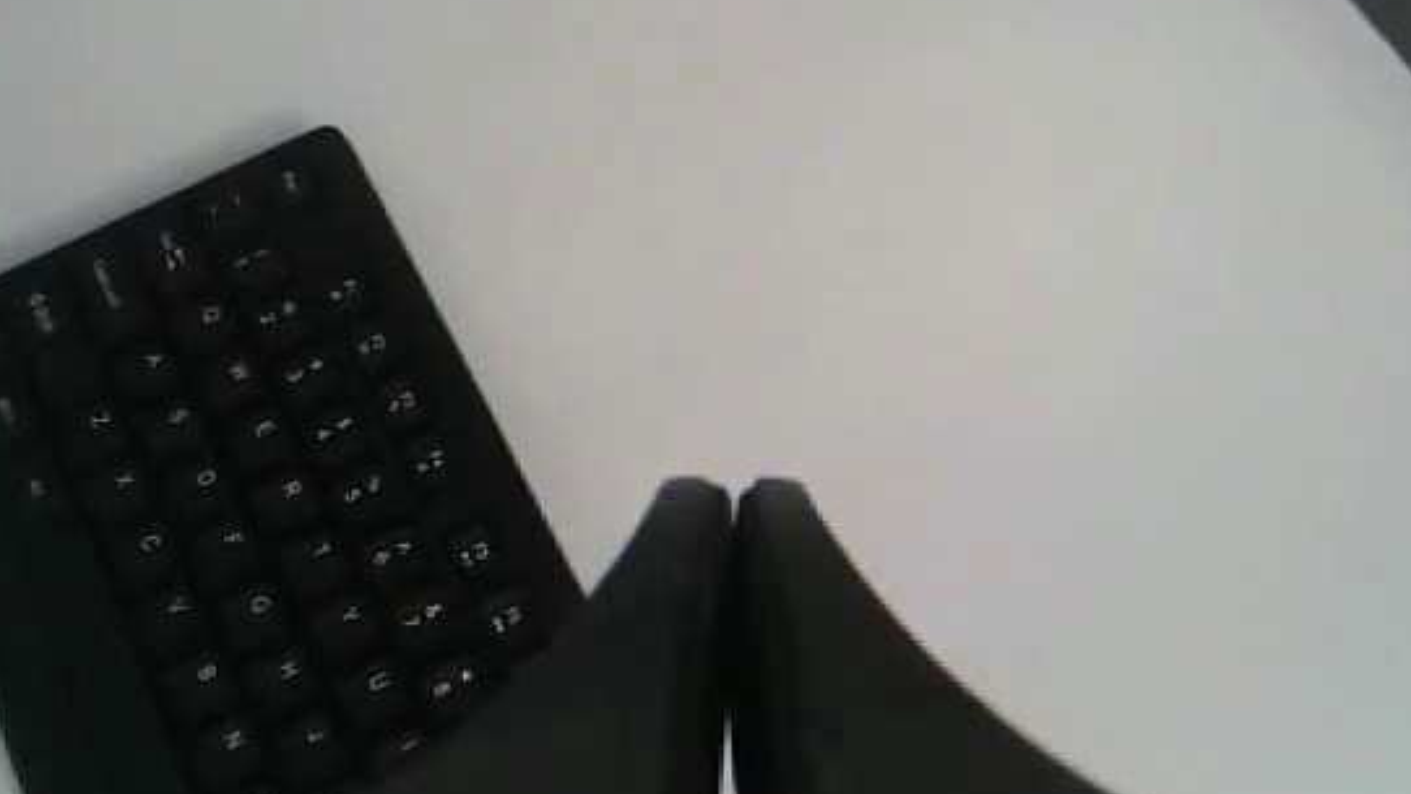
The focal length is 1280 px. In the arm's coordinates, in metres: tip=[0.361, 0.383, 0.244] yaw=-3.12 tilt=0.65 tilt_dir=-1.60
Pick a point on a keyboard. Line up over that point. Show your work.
Keyboard: pixel (253, 555)
Where the gripper would land: (660, 657)
Offset right in the picture: about -0.108 m
Offset up in the picture: about 0.024 m
Picture right, in the arm's axes = (cos(yaw), sin(yaw)) = (cos(-3.12), sin(-3.12)) = (-1.000, -0.022)
Picture up, in the arm's axes = (-sin(yaw), cos(yaw)) = (0.022, -1.000)
Move = offset right * picture right + offset up * picture up = -0.108 * (-1.000, -0.022) + 0.024 * (0.022, -1.000) = (0.109, -0.022) m
Target = tip + move = (0.361, 0.383) + (0.109, -0.022) = (0.470, 0.361) m
Length of the move = sqrt(0.109^2 + (-0.022)^2) = 0.111 m
Already lined up (within 0.02 m)? 0.111 >= 0.02, so no
